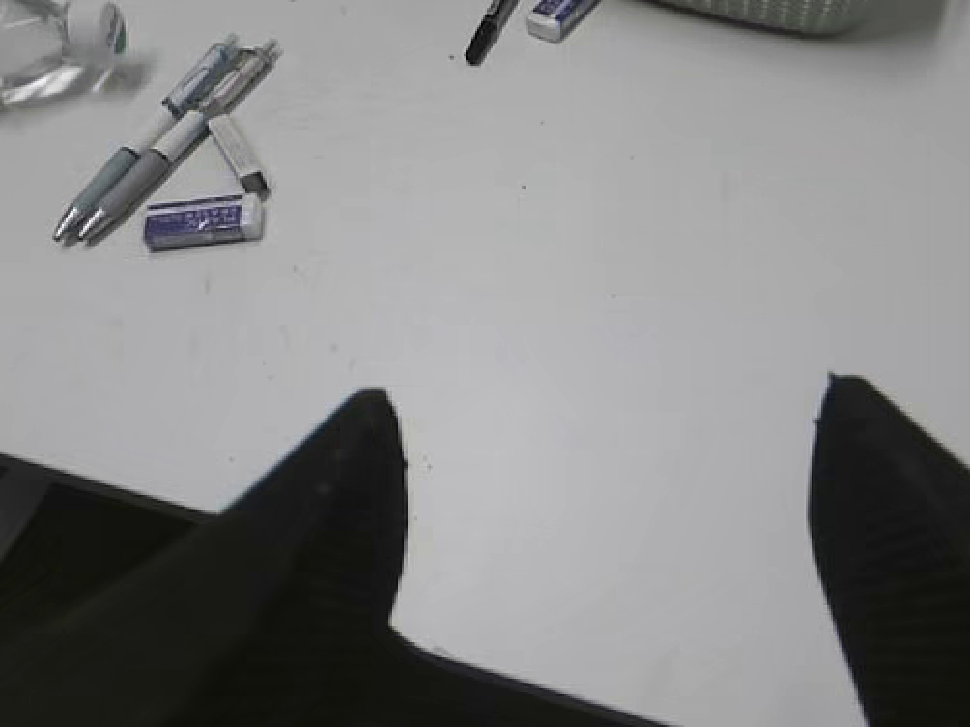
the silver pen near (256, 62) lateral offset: Left by 0.179 m
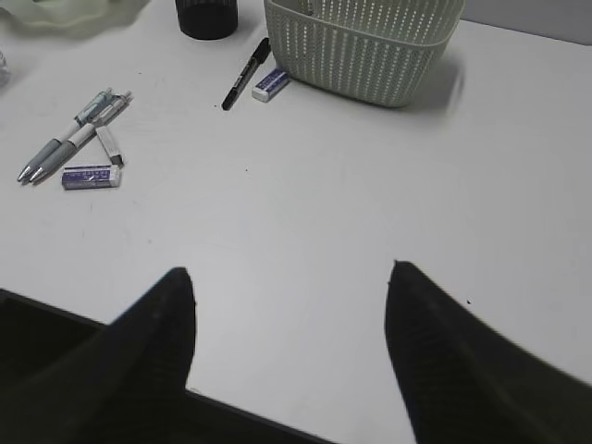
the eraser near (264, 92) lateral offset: Left by 0.025 m
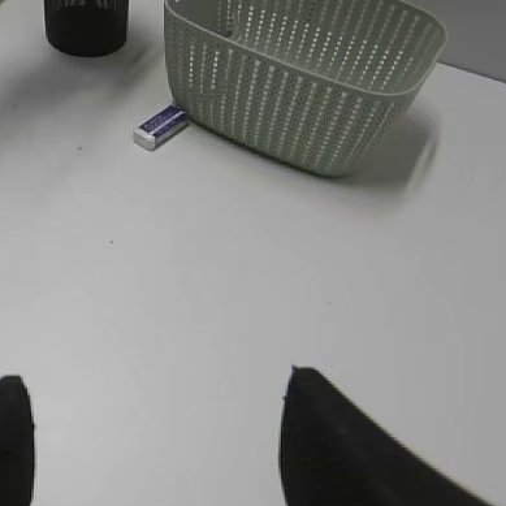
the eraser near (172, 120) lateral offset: Right by 0.017 m
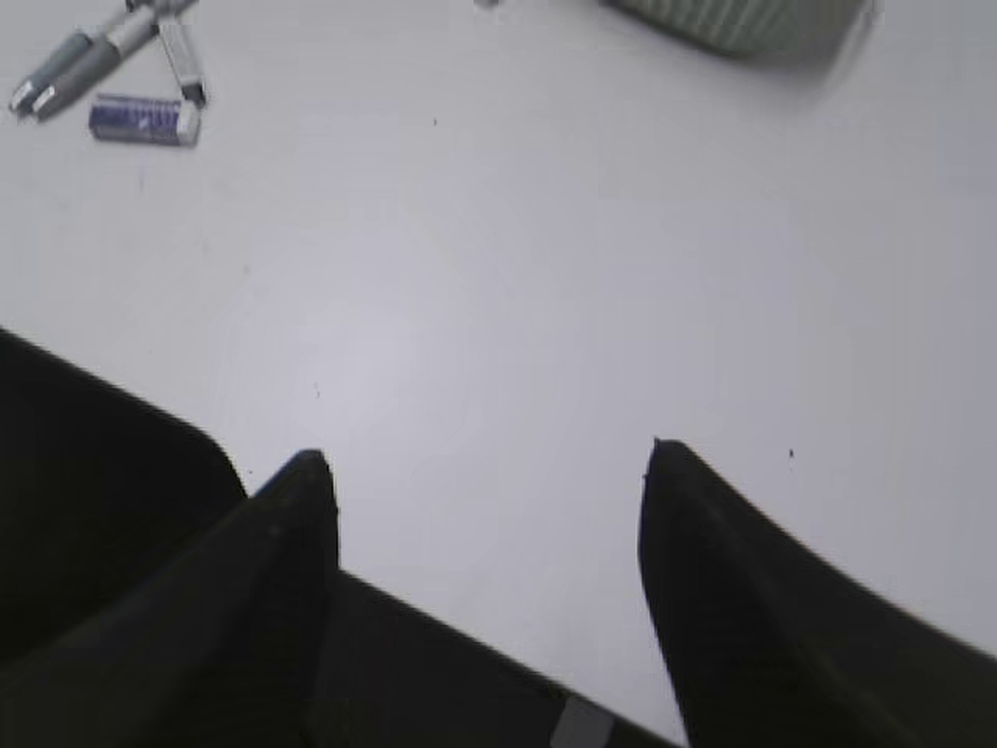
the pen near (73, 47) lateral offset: Left by 0.210 m
